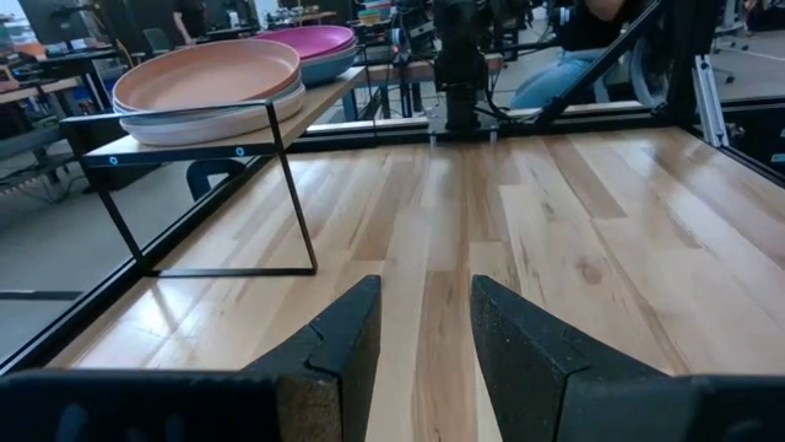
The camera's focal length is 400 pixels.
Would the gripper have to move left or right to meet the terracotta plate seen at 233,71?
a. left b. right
a
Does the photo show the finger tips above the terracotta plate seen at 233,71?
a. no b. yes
a
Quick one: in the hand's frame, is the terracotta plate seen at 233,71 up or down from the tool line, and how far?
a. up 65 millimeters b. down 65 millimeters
a
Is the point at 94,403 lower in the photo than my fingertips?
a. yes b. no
a
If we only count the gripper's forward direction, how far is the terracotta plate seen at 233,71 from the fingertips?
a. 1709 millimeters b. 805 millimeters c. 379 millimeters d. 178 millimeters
c
